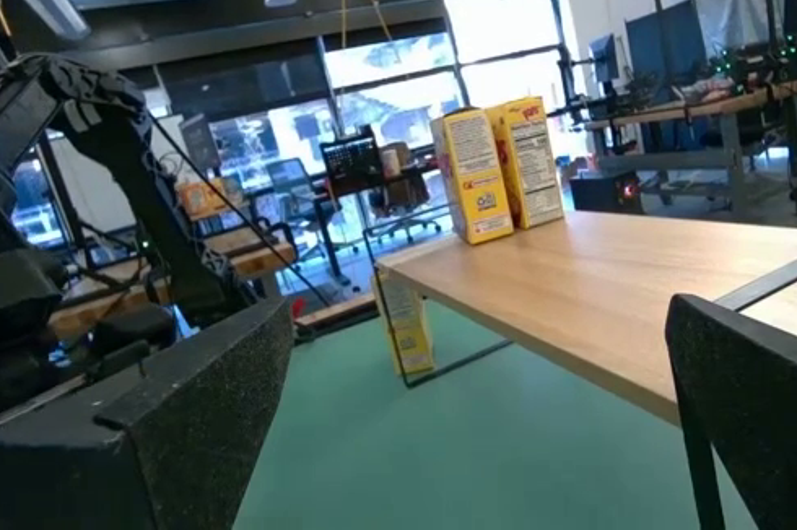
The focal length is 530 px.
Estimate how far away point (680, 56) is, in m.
4.40
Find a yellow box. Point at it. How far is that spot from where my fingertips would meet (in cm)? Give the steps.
Where the fingertips would meet: at (494, 328), depth ≈ 10.9 cm
Yellow box: at (519, 116), depth ≈ 50.2 cm
Forward = object depth - fingertip depth = 50.2 - 10.9 = 39.3 cm
Right of the fingertips ≈ 6.2 cm
Down from the fingertips ≈ -13.4 cm
Straight-line distance = √(forward² + right² + down²) = √(39.3² + 6.2² + (-13.4)²) = 42.0 cm
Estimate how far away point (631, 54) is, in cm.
477.7
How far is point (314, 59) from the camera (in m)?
4.83
